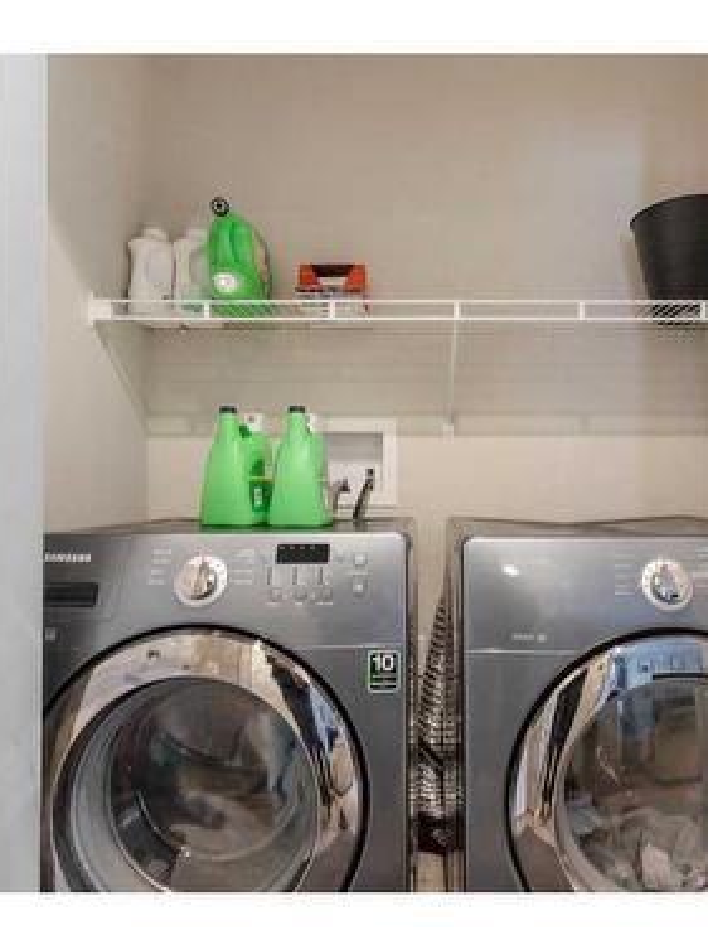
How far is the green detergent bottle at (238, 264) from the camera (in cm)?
189.1
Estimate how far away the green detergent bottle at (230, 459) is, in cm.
161.5
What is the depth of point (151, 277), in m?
1.973
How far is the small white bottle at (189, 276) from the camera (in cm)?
200.6
